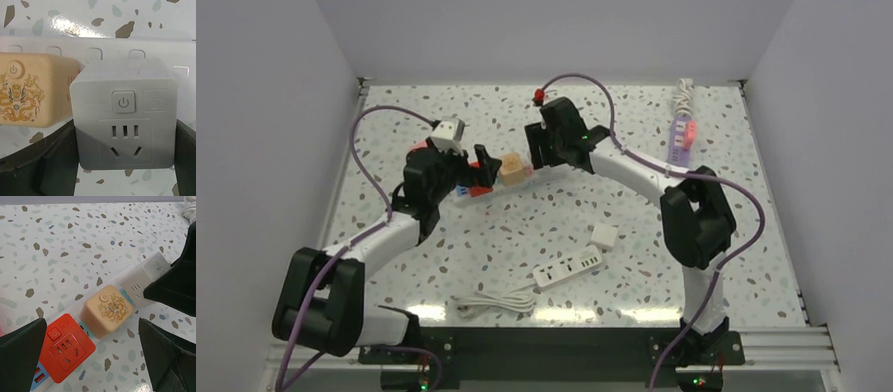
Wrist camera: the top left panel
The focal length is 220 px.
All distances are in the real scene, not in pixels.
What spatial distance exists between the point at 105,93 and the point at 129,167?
4.7 cm

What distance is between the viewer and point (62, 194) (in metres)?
0.105

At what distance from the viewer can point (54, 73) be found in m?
0.166

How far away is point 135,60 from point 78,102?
0.070 metres

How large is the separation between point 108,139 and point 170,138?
3.6 cm

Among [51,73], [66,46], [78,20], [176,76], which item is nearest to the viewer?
[51,73]

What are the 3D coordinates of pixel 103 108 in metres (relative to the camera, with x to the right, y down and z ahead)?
(0.003, 0.006, 0.120)

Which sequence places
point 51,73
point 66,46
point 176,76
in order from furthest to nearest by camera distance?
point 66,46 → point 176,76 → point 51,73

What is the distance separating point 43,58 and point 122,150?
8.8cm

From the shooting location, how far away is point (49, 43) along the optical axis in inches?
8.77

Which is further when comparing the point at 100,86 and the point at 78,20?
the point at 78,20

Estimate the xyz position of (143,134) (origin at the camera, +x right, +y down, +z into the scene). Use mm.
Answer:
(26, 21, 121)

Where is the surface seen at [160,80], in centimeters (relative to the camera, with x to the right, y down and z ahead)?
(3.3, -0.9, 11.1)

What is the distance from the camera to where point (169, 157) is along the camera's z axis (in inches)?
4.83

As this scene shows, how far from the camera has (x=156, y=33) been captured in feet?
0.737

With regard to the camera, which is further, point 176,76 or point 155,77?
point 176,76

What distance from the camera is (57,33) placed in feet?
0.825

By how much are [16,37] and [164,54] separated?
14.9 cm

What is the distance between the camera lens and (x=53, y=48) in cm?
22.2

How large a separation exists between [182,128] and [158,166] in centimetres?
2.8

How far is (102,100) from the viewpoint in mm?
119

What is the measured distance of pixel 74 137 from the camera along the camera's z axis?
0.127 m

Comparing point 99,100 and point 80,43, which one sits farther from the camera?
point 80,43
